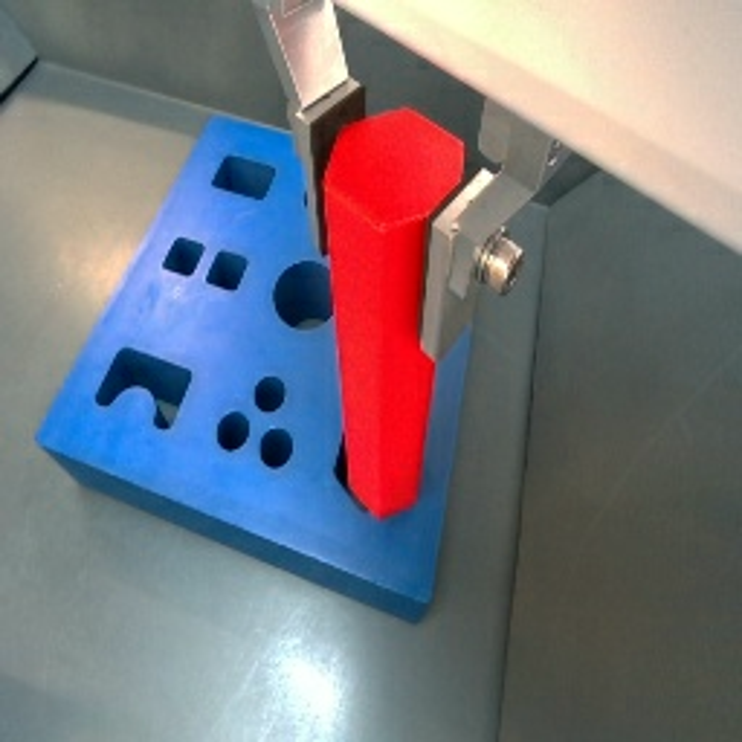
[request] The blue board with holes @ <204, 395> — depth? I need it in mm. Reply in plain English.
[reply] Estimated at 263 millimetres.
